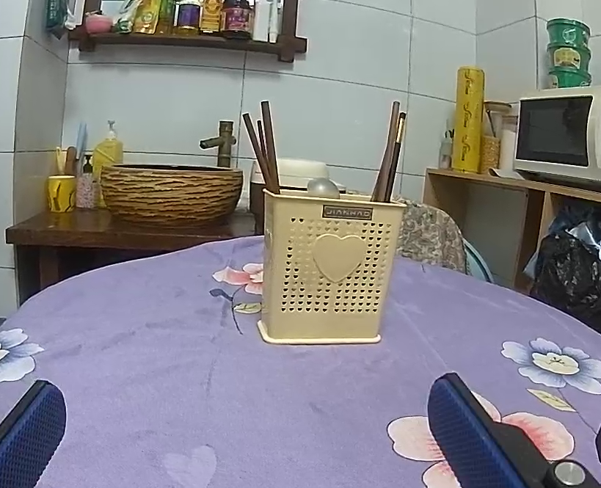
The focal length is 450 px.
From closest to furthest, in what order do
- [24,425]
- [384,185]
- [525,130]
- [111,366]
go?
[24,425]
[111,366]
[384,185]
[525,130]

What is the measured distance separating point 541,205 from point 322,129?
0.766 m

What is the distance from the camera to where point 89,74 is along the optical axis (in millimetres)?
1286

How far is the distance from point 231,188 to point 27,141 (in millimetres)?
563

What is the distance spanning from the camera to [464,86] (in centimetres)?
138.2

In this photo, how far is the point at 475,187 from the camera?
1.609 m

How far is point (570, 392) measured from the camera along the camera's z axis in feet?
1.275

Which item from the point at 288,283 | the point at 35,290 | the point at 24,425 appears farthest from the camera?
the point at 35,290

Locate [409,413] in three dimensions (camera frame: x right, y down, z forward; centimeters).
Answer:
(9.4, 13.9, 35.0)

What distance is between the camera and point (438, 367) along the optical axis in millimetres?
440

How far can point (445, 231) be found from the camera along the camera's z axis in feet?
3.816

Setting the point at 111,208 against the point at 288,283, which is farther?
the point at 111,208

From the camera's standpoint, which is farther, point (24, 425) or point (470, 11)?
point (470, 11)

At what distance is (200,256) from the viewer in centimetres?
75.6

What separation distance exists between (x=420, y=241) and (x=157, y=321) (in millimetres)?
814

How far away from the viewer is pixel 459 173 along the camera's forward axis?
140.5 cm

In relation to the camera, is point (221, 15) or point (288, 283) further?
point (221, 15)

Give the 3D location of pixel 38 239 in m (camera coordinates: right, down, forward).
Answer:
(-0.607, -0.012, 0.924)

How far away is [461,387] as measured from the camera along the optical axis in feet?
0.334

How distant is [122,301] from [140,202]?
1.780 ft

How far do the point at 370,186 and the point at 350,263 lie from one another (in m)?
1.164

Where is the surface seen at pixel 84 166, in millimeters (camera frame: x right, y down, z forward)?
(-643, -235, 1226)

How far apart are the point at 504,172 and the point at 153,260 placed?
1.041m
